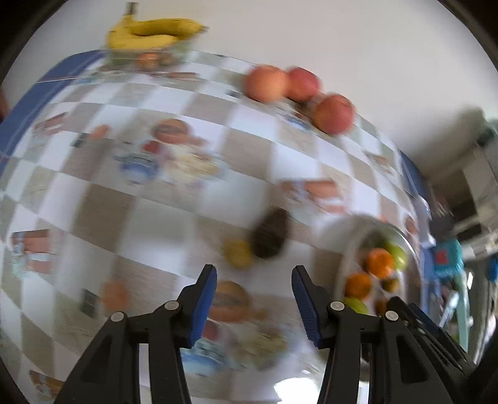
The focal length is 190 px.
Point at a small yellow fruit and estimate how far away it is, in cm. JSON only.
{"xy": [237, 253], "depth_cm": 16.0}
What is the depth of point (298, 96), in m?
0.287
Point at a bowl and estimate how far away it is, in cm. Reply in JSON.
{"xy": [364, 245], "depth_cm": 23.1}
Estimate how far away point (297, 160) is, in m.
0.238
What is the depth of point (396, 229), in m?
0.230
